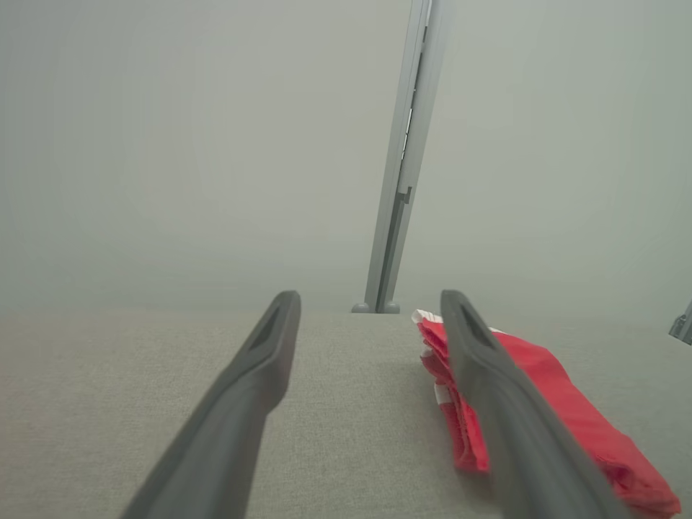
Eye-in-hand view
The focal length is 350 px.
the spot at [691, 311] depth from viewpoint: 96.2 centimetres.
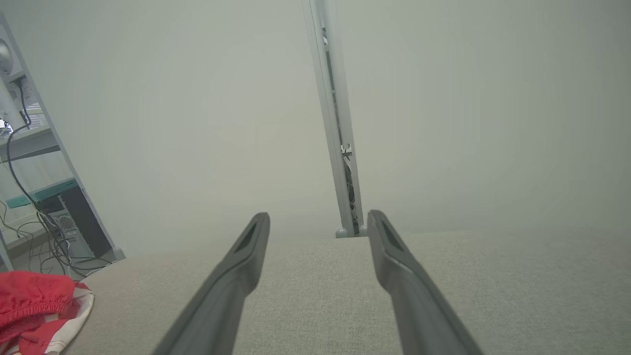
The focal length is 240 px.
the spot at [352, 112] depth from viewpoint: 64.3 centimetres.
